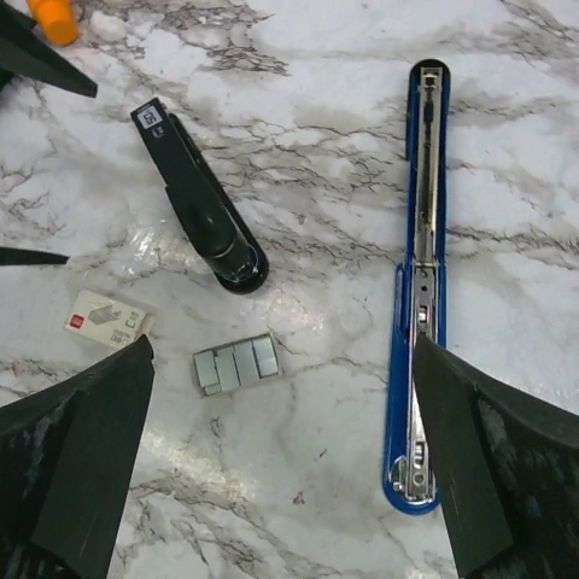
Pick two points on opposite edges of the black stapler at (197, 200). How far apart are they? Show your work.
Actual size ≈ 15.1 cm
Edge pixels: (139, 108), (254, 290)
Apparent size = sqrt((254 - 139)^2 + (290 - 108)^2) = 215 px
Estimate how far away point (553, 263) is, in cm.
30.2
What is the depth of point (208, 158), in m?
0.35
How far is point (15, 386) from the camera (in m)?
0.33
